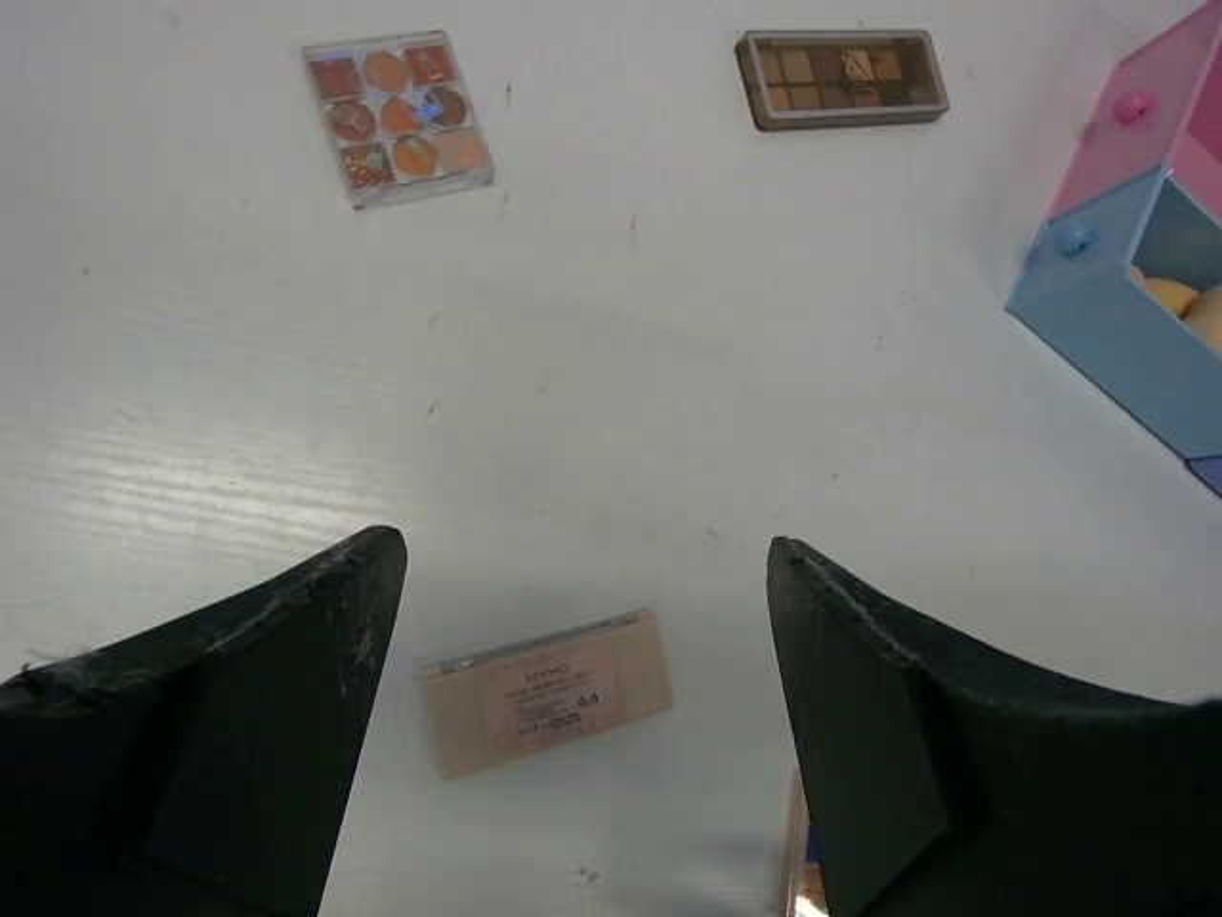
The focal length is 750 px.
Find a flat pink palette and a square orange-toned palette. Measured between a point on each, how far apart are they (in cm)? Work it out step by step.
Flat pink palette: pixel (545, 690), depth ≈ 31.7 cm
Square orange-toned palette: pixel (398, 121), depth ≈ 33.2 cm
Difference in the image plane ≈ 25.7 cm
Depth difference = 33.2 - 31.7 = 1.5 cm
Distance = sqrt(difference in the image plane^2 + depth difference^2) = sqrt(25.7^2 + 1.5^2) = 25.7 cm
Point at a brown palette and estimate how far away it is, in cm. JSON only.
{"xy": [841, 77], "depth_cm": 41.9}
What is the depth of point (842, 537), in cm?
38.7
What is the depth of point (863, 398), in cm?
40.3
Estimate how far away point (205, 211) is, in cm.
30.5
